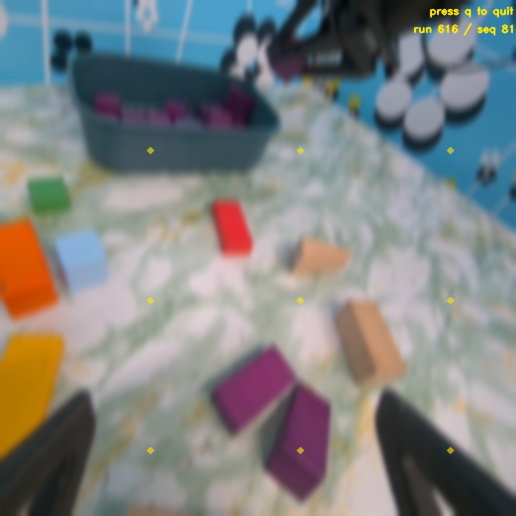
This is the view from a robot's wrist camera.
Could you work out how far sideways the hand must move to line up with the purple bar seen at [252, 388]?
0.016 m to the right
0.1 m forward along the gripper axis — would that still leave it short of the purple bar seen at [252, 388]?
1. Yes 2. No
2
